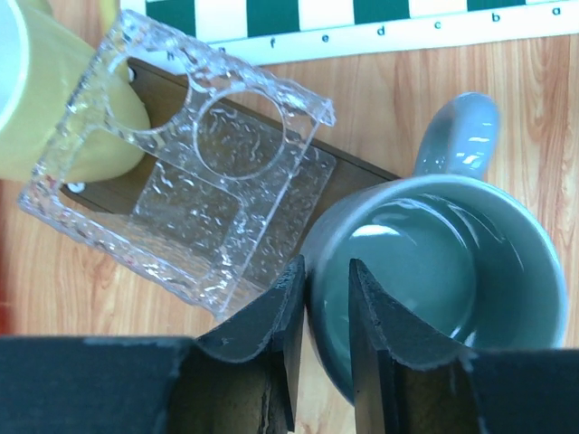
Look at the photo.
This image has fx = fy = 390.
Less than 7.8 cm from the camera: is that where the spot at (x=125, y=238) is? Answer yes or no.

no

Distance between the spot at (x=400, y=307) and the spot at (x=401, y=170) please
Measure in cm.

17.1 cm

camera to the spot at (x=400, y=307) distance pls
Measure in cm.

9.4 cm

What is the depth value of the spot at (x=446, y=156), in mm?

149 mm

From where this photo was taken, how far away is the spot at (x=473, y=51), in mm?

244 mm

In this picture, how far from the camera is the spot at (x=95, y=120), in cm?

17.4 cm

